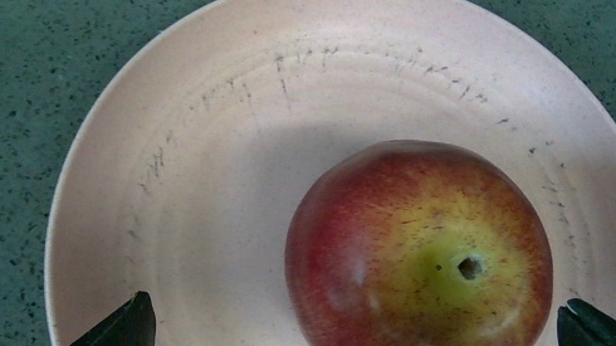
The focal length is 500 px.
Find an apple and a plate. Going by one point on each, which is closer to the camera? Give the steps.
Apple: pixel (420, 258), depth ≈ 12.6 cm
Plate: pixel (196, 156), depth ≈ 19.8 cm
Comparison: 12.6 < 19.8
Answer: apple
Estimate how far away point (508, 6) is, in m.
0.257
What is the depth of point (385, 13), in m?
0.218
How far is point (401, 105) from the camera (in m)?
0.220
